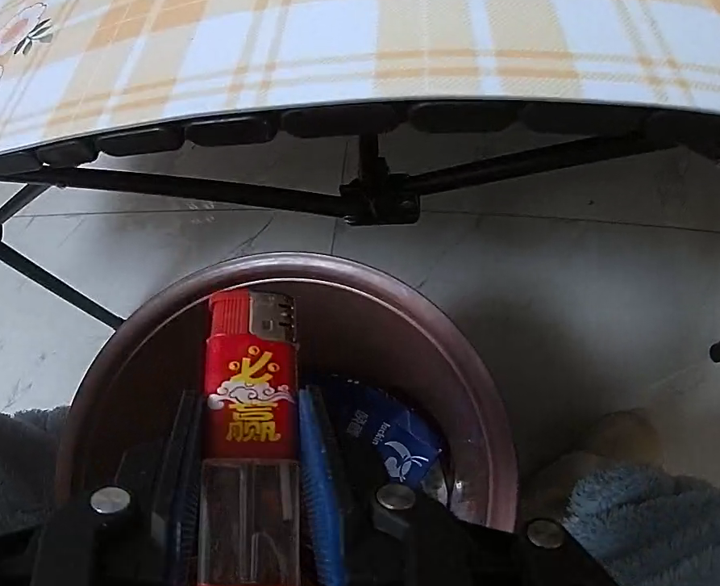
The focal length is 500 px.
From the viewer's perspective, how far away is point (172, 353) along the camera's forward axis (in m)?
0.306

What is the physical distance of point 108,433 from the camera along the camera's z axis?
280mm

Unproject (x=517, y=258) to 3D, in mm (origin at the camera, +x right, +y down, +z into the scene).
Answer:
(201, -42, 609)

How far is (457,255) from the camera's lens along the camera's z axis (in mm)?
625

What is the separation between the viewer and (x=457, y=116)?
10.9cm

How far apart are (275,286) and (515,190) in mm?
459

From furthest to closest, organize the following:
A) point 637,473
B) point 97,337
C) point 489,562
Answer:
point 97,337
point 637,473
point 489,562

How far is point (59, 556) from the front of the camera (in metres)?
0.054

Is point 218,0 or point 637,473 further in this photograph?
point 637,473

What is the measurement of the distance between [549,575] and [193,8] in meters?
0.176

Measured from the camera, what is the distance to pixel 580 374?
544 millimetres

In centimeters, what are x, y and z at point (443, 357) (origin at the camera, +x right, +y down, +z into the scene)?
(4.3, 3.2, 24.9)

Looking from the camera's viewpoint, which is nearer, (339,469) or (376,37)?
(339,469)

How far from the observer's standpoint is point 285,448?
4.44 inches

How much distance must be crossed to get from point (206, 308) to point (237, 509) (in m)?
0.204

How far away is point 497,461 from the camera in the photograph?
8.62 inches

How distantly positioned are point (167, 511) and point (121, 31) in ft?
0.509
